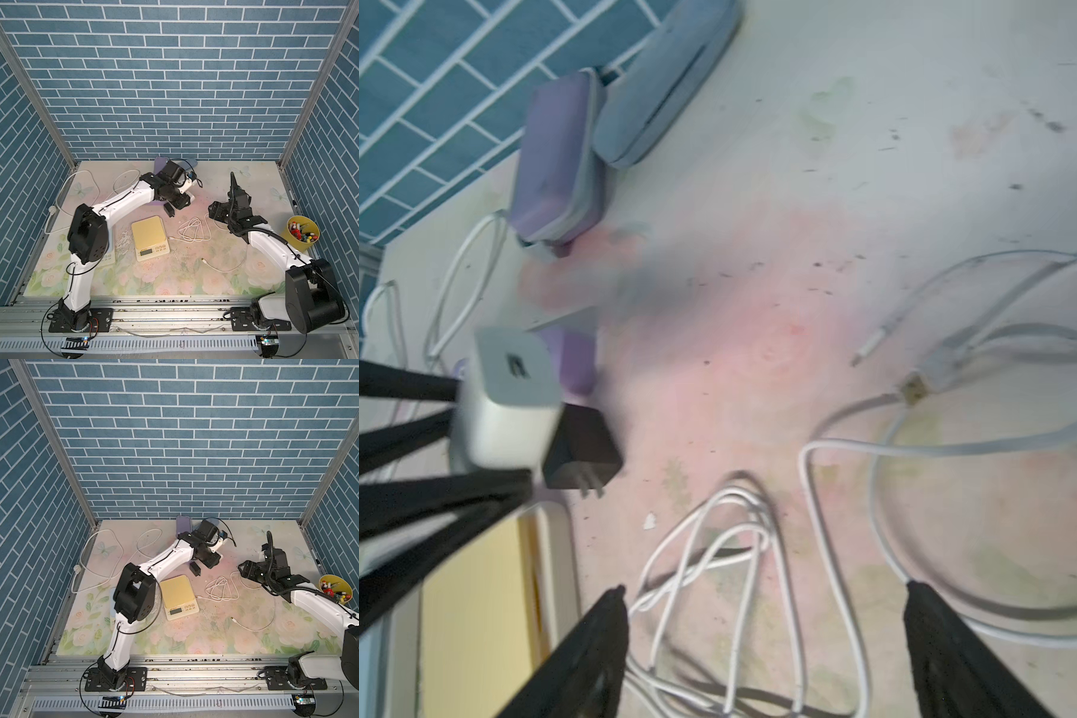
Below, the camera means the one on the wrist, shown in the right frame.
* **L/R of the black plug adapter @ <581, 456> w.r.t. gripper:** Left.
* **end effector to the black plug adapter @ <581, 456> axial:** 0.150 m.
